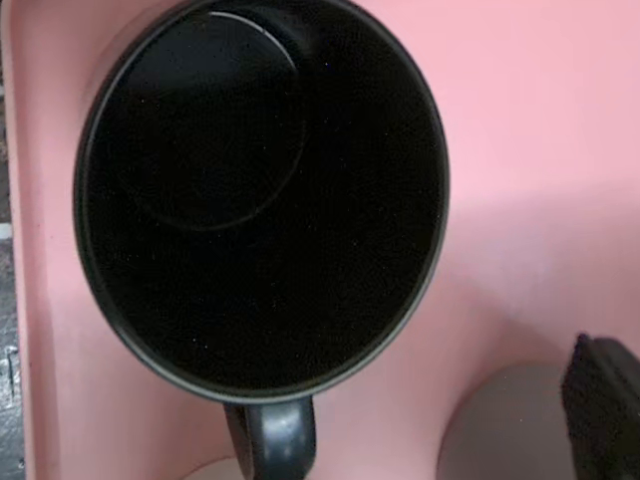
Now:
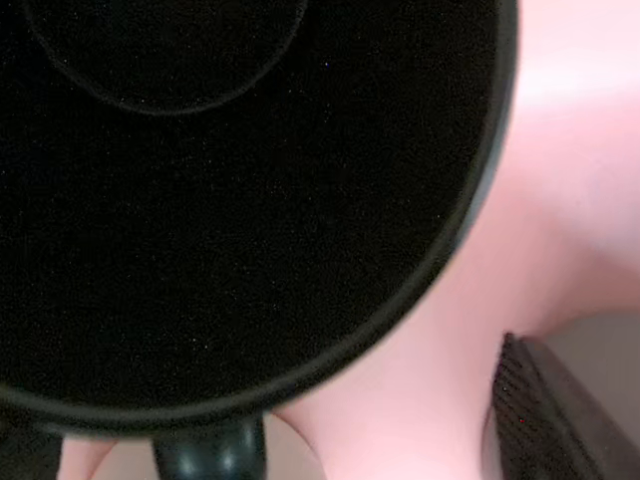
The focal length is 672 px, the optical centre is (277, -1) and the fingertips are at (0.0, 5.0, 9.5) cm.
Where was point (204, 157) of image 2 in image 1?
[236, 256]
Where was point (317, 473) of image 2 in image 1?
out of view
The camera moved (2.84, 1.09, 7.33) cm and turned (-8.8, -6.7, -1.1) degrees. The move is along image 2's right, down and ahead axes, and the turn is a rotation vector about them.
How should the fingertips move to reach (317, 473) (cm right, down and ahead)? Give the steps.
Same point in image 1: out of view, so can't triangulate
Depth ~ 17.2 cm
Right of the camera ~ 1.0 cm
Down from the camera ~ 11.4 cm
Offset = (right, down, depth) - fingertips = (1.0, 11.4, 17.2) - (0.0, 5.0, 9.5) = (1.0, 6.4, 7.7) cm
Would closing now pinch that exact spot? no
